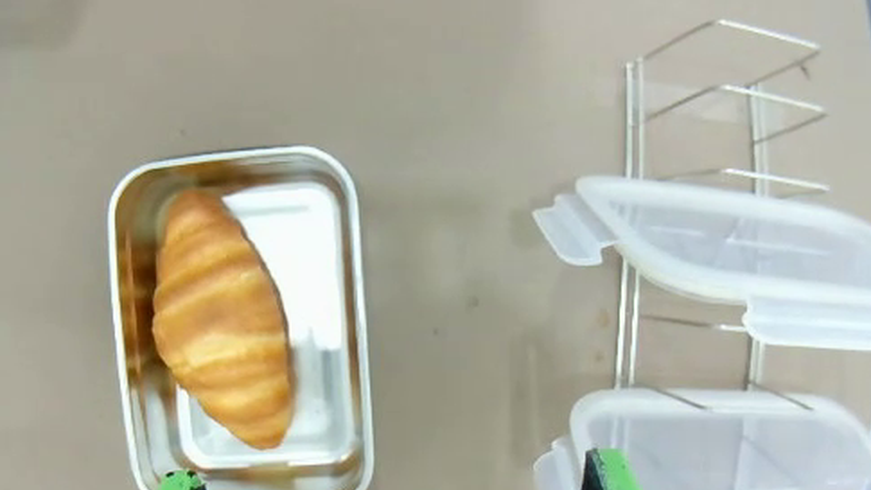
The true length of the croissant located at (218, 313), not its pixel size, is 0.13 metres.
